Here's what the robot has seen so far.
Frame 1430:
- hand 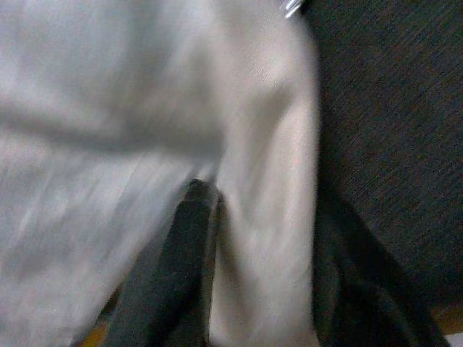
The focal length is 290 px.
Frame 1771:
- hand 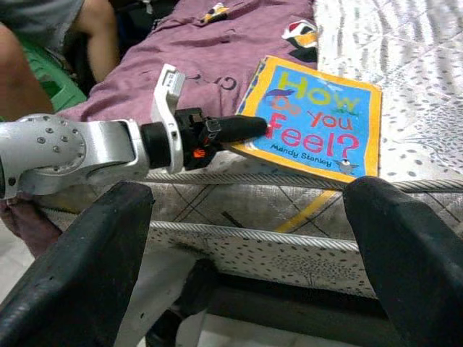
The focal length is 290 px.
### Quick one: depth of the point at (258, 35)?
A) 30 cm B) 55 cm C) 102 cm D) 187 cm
B) 55 cm

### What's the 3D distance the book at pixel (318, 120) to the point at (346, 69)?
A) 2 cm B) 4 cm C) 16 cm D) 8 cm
C) 16 cm

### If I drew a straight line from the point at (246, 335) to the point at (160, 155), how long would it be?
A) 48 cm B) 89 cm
A) 48 cm

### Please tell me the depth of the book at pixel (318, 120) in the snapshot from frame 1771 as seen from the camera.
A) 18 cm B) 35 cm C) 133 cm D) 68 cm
B) 35 cm

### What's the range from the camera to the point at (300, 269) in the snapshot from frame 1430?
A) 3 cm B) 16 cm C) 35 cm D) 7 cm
D) 7 cm

